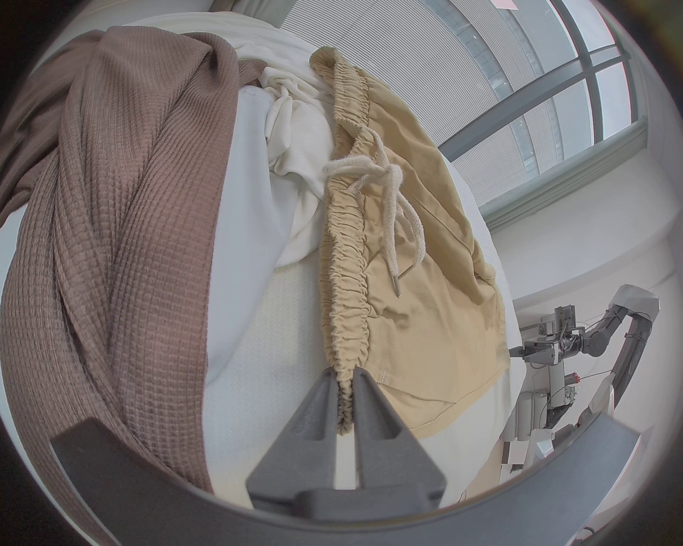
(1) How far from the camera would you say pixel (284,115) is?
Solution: 92 mm.
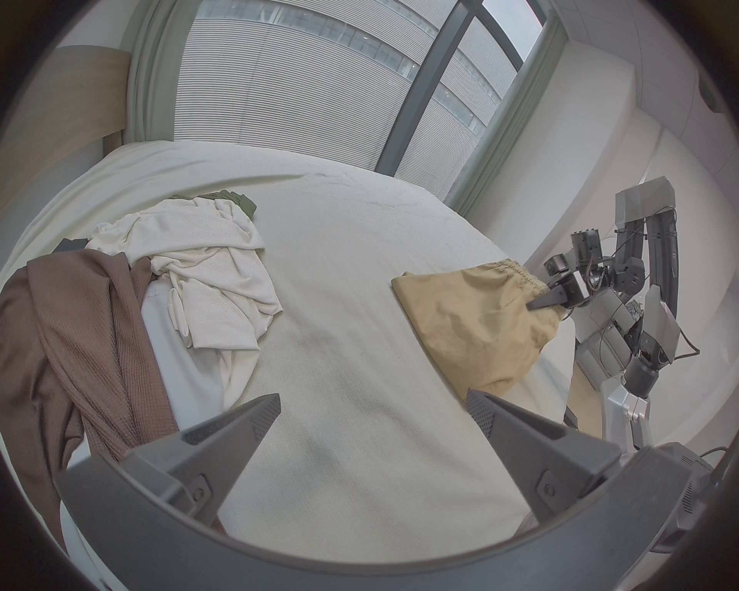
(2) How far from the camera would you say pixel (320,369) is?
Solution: 192 mm.
